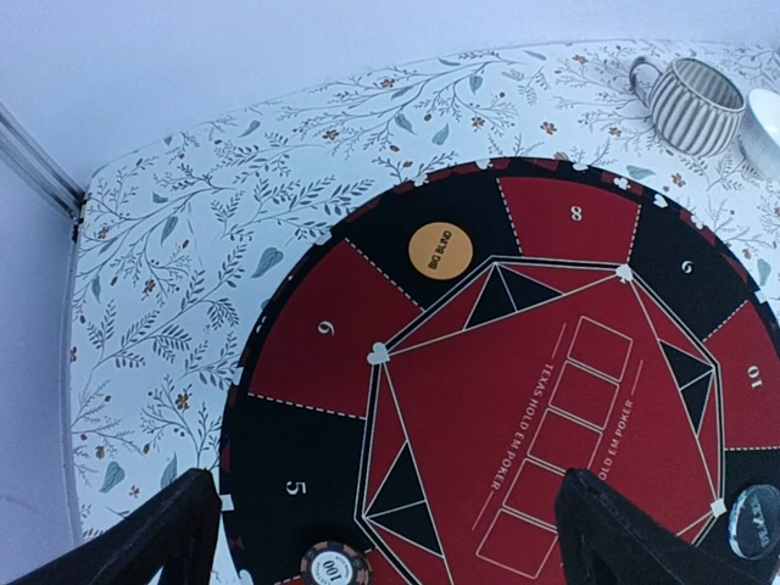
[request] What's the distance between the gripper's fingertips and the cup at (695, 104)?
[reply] That's about 40.5 cm.
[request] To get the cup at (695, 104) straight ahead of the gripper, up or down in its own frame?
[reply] Move the gripper up.
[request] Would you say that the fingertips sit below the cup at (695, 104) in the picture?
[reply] Yes.
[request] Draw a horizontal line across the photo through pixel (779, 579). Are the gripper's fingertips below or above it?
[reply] The gripper's fingertips appear above pixel (779, 579) in the photo.
